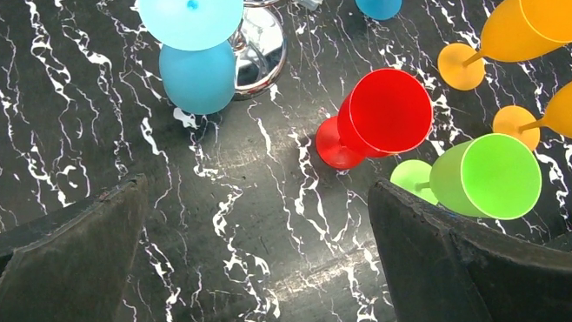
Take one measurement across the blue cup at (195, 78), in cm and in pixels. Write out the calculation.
Physical size ≈ 7.1 cm
Edges: (162, 81), (234, 76)
Apparent size = √((234 − 162)² + (81 − 76)²) = 72 px
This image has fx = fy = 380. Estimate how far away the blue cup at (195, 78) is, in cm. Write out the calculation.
Depth = focal length × physical size / apparent size = 380 × 7.1 / 72 = 37.5 cm
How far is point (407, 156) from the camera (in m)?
0.526
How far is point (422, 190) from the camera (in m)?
0.511
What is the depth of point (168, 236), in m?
0.471
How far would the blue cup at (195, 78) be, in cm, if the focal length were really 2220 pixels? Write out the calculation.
Depth = focal length × physical size / apparent size = 2220 × 7.1 / 72 = 218.9 cm
